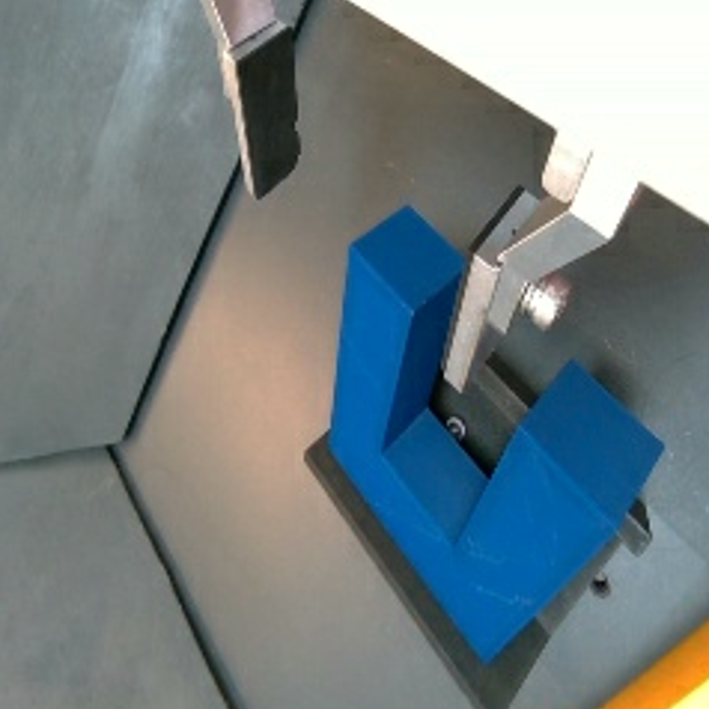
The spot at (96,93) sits 11.1 in from the camera.
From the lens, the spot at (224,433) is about 12.3 in away.
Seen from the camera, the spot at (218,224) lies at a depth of 12.6 in.
